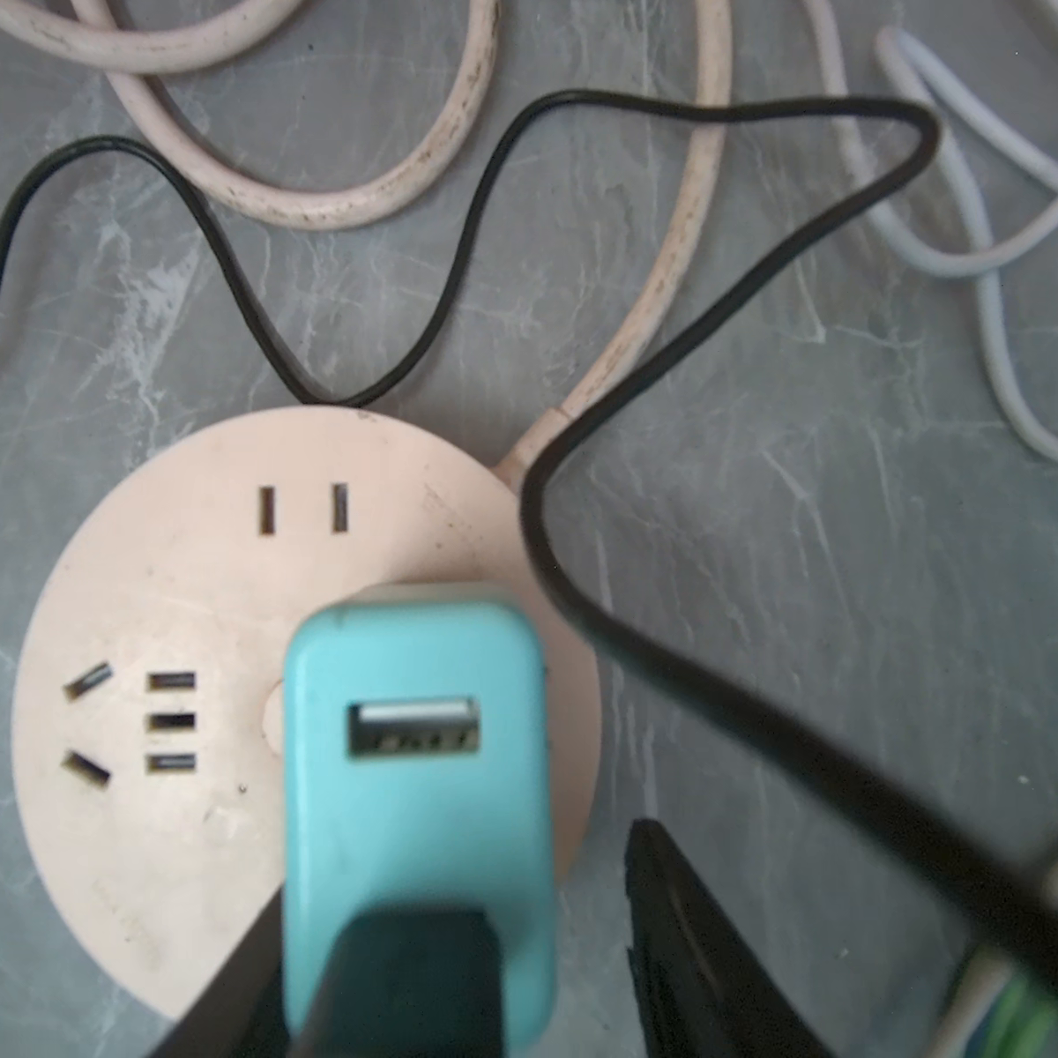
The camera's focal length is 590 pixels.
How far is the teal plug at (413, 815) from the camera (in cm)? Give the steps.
Physical size ≈ 2.5 cm
Opposite edges: (287, 815), (550, 816)
Apparent size = sqrt((550 - 287)^2 + (816 - 815)^2) = 263 px
Distance from the camera = focal length * physical size / apparent size = 590 * 2.5 / 263 = 5.6 cm
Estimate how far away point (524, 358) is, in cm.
13.5
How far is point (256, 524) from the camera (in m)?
0.103
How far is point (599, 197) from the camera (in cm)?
13.8
